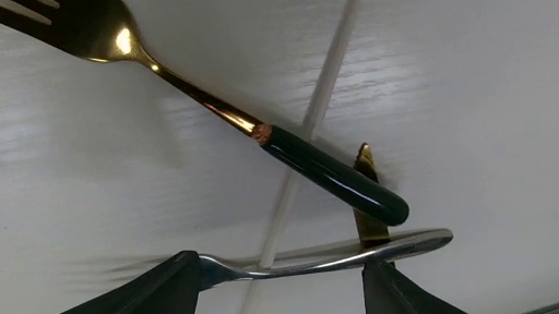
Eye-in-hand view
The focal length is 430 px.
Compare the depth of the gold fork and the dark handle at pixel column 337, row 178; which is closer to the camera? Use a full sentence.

Between the gold fork and the dark handle at pixel column 337, row 178, the one more in the foreground is the gold fork.

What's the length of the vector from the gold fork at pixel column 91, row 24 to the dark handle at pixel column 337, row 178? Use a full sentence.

Taking depth into account, the gold fork at pixel column 91, row 24 and the dark handle at pixel column 337, row 178 are 102 millimetres apart.

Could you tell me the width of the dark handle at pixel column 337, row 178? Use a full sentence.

The dark handle at pixel column 337, row 178 is roughly 13 millimetres across.

